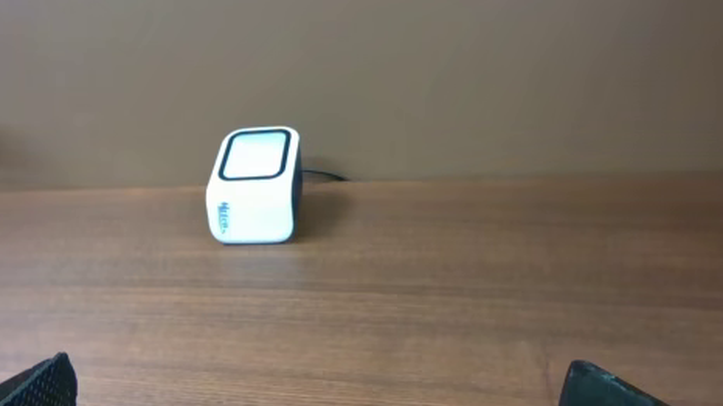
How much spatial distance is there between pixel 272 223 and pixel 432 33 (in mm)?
271

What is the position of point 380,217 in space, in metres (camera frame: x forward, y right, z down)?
(0.551, 0.020, 0.016)

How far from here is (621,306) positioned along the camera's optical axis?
400 mm

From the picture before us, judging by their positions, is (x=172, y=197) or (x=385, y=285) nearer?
(x=385, y=285)

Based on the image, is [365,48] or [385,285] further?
[365,48]

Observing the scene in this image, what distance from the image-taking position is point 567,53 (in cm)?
55.5

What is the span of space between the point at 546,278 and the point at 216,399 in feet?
0.927

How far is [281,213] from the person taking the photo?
50.0cm

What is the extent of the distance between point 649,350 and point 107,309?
425 millimetres

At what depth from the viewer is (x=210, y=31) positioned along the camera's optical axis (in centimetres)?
57.5

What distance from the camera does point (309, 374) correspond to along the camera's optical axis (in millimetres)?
350

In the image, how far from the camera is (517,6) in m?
0.537

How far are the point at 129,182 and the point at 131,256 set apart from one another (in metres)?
0.204

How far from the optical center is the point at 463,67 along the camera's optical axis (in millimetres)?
571

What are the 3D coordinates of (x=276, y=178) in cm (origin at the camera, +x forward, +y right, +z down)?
(50.6, -8.6, -2.4)

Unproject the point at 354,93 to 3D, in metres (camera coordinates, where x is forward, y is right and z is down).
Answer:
(0.595, -0.009, -0.129)

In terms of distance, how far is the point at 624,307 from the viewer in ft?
1.305

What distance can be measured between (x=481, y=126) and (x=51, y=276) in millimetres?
495

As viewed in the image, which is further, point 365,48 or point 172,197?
point 172,197

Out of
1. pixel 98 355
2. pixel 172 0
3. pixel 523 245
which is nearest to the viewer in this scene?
pixel 98 355

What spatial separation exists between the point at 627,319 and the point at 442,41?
1.092 ft

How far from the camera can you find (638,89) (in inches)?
22.30

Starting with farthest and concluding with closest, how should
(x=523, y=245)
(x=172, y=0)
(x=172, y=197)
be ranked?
(x=172, y=197)
(x=172, y=0)
(x=523, y=245)
